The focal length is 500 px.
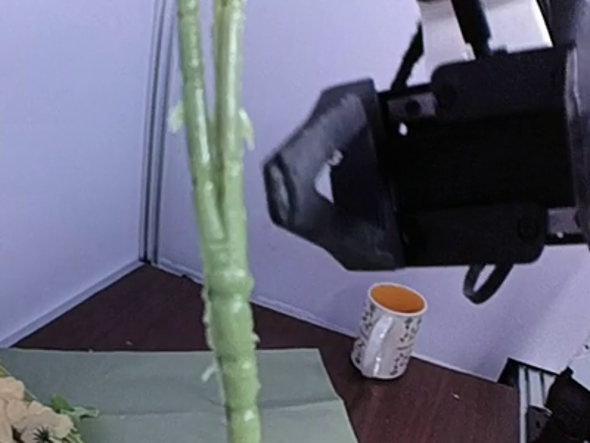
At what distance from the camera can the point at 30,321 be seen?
68.1 centimetres

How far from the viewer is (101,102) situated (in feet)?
2.418

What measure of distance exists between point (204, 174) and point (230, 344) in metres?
0.026

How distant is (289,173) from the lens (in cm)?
11.6

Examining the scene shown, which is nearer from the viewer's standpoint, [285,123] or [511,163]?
[511,163]

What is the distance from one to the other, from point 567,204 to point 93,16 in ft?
2.366

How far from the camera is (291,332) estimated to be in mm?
776

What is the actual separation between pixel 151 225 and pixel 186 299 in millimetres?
201

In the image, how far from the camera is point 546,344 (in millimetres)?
760

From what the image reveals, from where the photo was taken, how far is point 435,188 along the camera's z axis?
0.173 meters

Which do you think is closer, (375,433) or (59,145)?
(375,433)

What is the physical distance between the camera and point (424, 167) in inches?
6.87

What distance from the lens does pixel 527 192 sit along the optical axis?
15.3 centimetres

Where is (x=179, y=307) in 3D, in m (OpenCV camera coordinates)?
(-0.189, 0.142, 0.790)

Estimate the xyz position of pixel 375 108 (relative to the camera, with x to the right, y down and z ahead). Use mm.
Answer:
(28, -38, 165)

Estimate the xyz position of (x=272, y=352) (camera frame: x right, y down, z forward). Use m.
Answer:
(-0.033, 0.195, 0.723)

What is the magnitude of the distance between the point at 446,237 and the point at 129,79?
2.447ft

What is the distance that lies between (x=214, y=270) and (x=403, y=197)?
0.397 feet

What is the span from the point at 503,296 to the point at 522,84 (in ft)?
2.291

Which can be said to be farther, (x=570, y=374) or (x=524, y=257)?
(x=570, y=374)

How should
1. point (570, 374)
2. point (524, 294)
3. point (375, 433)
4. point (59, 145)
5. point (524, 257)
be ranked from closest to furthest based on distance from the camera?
point (524, 257) → point (570, 374) → point (375, 433) → point (59, 145) → point (524, 294)

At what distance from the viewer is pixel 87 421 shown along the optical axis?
1.702ft

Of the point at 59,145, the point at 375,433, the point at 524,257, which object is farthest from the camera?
the point at 59,145
